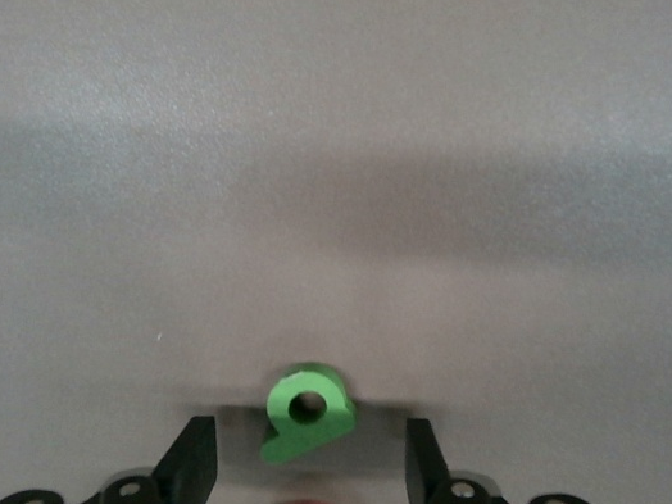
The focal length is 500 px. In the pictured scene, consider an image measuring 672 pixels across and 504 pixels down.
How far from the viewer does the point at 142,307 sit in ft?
0.51

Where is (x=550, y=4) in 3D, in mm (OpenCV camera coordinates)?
(58, -66, 135)

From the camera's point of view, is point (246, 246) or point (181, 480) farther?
point (246, 246)

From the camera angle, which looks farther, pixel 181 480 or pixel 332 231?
pixel 332 231

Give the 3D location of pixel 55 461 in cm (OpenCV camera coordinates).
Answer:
(-9.6, 7.1, 16.6)

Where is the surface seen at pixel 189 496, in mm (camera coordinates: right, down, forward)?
(-39, 65, 130)

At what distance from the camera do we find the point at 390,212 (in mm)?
146

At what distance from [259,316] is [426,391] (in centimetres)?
5.7

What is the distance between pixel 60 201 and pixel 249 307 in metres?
0.07

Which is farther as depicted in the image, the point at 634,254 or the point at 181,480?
the point at 634,254

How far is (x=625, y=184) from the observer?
0.461 feet

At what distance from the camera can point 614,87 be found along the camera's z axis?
13.7 cm

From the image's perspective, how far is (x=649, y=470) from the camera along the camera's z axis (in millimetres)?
154

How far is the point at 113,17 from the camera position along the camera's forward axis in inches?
5.59

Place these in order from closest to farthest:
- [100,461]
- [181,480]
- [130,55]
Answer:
[181,480], [130,55], [100,461]

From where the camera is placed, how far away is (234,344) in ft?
0.51

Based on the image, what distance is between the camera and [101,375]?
0.16m

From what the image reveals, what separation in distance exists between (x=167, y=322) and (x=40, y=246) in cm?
4.6

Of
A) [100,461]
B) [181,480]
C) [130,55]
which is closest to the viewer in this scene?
[181,480]

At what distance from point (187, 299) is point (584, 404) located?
128 millimetres

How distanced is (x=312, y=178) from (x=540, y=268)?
0.237 feet

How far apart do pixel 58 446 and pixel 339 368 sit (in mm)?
100

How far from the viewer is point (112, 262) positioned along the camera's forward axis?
15.4 cm
